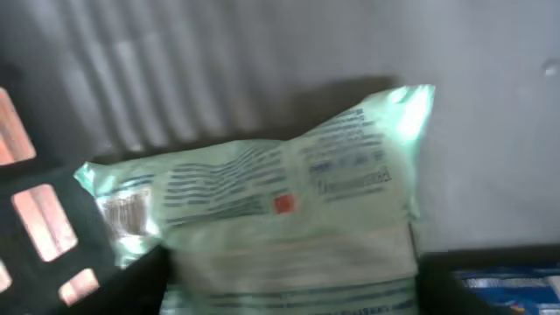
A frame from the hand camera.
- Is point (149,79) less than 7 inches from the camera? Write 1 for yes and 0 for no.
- 1
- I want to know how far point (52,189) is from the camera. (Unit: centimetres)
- 11.6 centimetres
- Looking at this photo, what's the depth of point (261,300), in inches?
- 3.2 inches
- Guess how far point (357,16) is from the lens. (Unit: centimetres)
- 10.0 centimetres
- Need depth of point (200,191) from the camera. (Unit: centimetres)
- 10.1 centimetres
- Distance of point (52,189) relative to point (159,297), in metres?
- 0.078 metres
